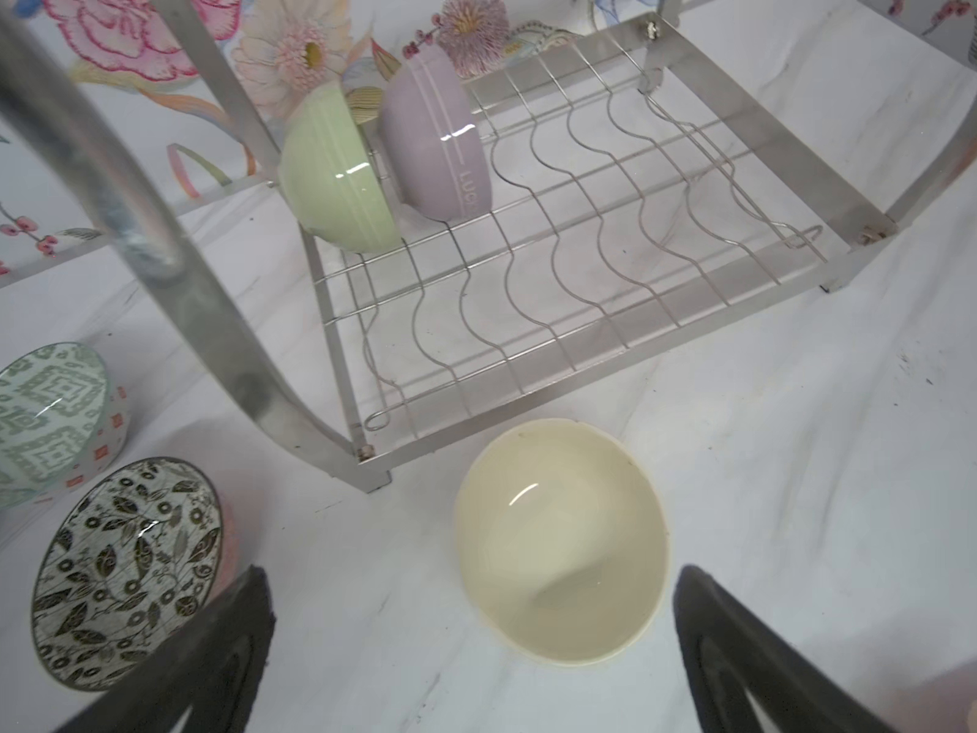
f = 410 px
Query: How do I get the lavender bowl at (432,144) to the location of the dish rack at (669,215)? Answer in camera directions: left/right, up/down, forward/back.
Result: Right by 8 inches, then down by 1 inch, then forward by 4 inches.
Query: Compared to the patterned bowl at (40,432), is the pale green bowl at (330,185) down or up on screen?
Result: Up.
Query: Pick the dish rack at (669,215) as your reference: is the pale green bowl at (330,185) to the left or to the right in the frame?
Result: Left.
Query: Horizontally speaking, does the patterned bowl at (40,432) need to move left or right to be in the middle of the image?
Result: Right.
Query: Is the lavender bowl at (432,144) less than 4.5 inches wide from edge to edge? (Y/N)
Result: Y.
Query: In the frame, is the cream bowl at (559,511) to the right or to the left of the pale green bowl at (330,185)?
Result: Right.
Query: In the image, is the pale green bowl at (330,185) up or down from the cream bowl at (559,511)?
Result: Up.
